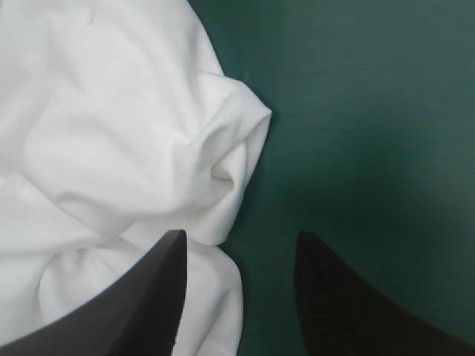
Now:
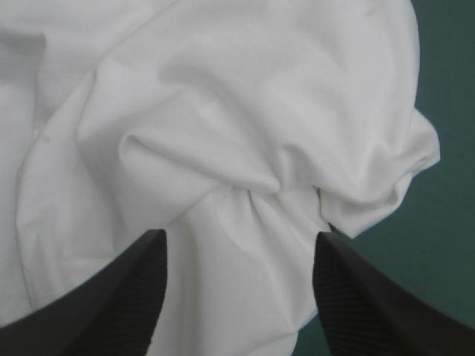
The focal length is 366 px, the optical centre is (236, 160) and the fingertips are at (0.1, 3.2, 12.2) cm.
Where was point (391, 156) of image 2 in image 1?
[188, 143]
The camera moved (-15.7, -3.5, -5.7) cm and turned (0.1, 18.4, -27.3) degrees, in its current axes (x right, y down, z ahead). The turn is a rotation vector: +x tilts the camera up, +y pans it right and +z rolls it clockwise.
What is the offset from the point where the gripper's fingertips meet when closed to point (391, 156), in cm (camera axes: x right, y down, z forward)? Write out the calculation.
Same point in image 1: (188, 143)
Lens distortion: small
Without the rotation = (188, 143) rotated by (-0.1, -18.4, 27.3) degrees = (78, 91)
Parallax in x = 78 − 391 = -313 px
Pixels from centre = 78 − 236 = -158 px
Depth = (focal length × move right − pixels from centre × move ahead) / parallax = (366 × (-15.7) − (-158) × (-5.7)) / (-313) = (-5746.2 − 900.6) / (-313) = -6646.8 / (-313) = 21.2 cm
Right of the camera = (x − centre x) × depth / focal length = (391 − 236) × 21.2 / 366 = 9.0 cm
Down from the camera = (y − centre y) × depth / focal length = (156 − 160) × 21.2 / 366 = -0.2 cm
From the fingertips = (right, down, depth) − fingertips = (9.0, -0.2, 21.2) − (0.1, 3.2, 12.2) = (8.9, -3.4, 9.0) cm
Between the fingers? no
